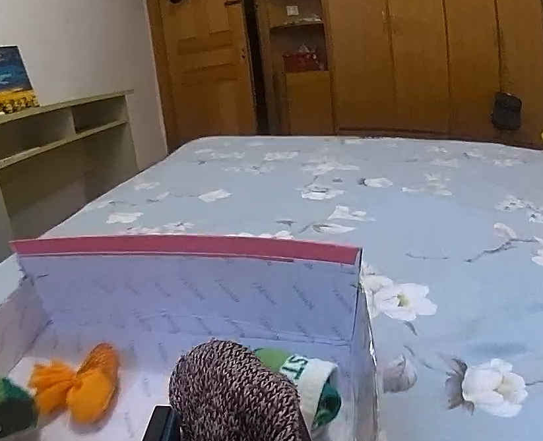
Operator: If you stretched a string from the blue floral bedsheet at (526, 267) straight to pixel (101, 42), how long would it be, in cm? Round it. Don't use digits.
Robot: Two hundred eighty centimetres
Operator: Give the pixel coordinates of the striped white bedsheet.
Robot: No striped white bedsheet in view
